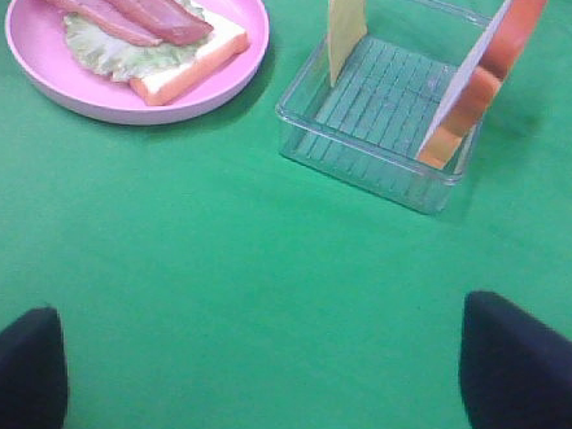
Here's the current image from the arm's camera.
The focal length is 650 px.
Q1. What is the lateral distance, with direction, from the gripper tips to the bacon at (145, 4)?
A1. That's 7.9 centimetres to the left.

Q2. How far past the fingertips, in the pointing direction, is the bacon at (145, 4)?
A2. 44.1 centimetres or so.

